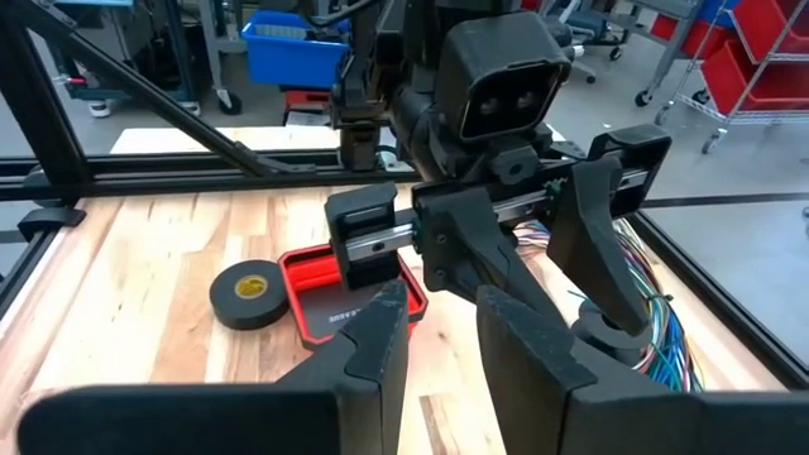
Please report the left/right offset of the small black spool seen at x=594, y=327 from the gripper. -> 6.6 in right.
Moving forward 17 in along where it's aimed, does the hand stay short of the small black spool seen at x=594, y=327? -> No.
Where is the small black spool seen at x=594, y=327 vertically relative to where my hand is pointing, in the wrist camera image? -> 6.6 in down.
